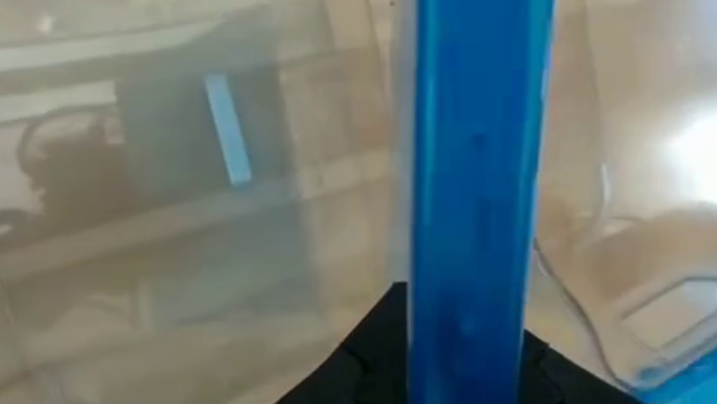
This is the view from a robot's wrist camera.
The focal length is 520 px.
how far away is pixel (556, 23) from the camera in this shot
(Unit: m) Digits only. 0.306
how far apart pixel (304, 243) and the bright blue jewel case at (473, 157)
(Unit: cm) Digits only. 18.6
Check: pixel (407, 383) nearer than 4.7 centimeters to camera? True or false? False
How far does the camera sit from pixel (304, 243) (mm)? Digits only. 236
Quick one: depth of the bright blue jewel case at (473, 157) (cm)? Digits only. 5.5
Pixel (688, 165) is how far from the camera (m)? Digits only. 0.375
